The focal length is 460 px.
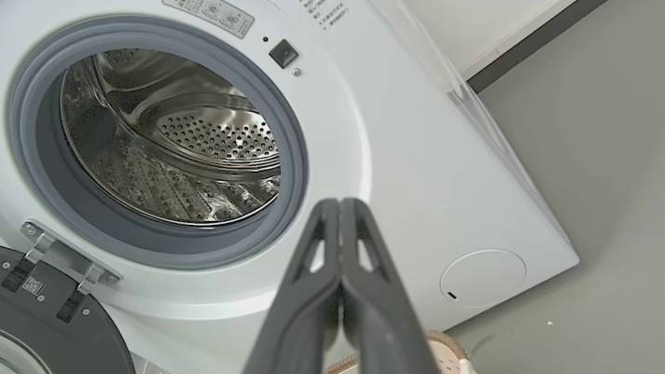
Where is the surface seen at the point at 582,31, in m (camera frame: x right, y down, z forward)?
(0.520, -0.325, 0.960)

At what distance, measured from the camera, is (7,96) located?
0.491 m

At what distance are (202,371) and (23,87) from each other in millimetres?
495

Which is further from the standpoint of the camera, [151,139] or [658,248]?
[151,139]

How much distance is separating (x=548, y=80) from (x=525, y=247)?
49.9 centimetres

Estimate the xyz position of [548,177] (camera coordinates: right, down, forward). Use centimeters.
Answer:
(36.1, -1.6, 77.6)

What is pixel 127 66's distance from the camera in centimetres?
85.8

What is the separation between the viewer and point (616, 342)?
538 millimetres

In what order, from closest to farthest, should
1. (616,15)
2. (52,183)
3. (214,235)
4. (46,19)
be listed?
(46,19) < (52,183) < (214,235) < (616,15)

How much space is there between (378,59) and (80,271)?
19.14 inches

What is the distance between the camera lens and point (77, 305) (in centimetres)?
59.6

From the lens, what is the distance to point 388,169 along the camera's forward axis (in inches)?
20.13

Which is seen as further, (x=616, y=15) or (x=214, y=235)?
(x=616, y=15)

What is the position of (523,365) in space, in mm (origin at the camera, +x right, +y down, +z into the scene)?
(249, 233, 602)

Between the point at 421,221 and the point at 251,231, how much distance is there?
22.7cm

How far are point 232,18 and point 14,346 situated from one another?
17.80 inches

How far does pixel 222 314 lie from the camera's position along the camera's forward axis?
665 millimetres

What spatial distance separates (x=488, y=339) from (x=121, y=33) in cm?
60.2

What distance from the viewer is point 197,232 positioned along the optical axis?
670 mm

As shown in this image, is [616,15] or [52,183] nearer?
[52,183]

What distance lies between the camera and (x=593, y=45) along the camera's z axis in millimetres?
906

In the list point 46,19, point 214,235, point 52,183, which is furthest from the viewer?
point 214,235

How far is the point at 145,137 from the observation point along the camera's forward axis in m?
0.945
